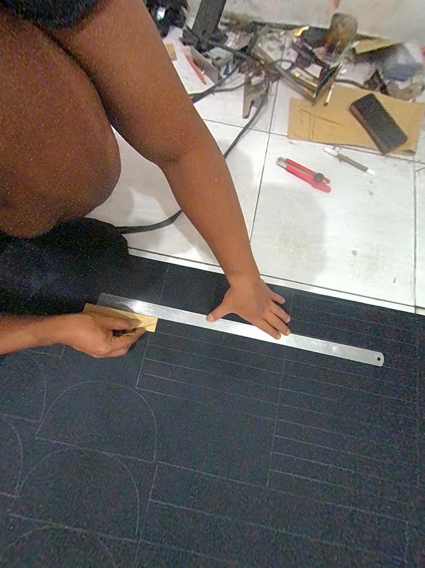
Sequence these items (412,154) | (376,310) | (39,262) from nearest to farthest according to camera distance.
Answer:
1. (39,262)
2. (376,310)
3. (412,154)

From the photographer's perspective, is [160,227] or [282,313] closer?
[282,313]

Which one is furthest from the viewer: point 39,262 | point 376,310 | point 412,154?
point 412,154

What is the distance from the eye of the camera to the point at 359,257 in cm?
48.5

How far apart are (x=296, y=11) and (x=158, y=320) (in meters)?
0.986

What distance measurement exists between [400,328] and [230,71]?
0.811 metres

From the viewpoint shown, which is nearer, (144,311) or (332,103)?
(144,311)

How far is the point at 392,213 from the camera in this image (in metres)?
0.511

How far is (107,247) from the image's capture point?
1.495 ft

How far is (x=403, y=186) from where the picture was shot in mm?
528

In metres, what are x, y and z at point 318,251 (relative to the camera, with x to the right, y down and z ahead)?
(0.254, -0.079, 0.487)

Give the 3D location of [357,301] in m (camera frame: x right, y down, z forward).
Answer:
(0.331, 0.040, 0.465)

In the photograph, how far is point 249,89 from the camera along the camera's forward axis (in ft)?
1.847

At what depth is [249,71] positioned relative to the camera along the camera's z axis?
0.580m

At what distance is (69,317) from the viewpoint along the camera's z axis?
334 millimetres

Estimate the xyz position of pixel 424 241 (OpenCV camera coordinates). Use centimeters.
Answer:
(51.9, -10.4, 49.7)

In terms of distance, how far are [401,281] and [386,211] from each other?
179 millimetres

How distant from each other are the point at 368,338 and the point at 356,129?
550 mm

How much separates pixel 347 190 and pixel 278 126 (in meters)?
0.253

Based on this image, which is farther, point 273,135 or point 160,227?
point 273,135

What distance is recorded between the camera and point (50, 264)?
394 mm

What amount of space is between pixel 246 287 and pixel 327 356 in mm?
254

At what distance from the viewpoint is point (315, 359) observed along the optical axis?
432 mm
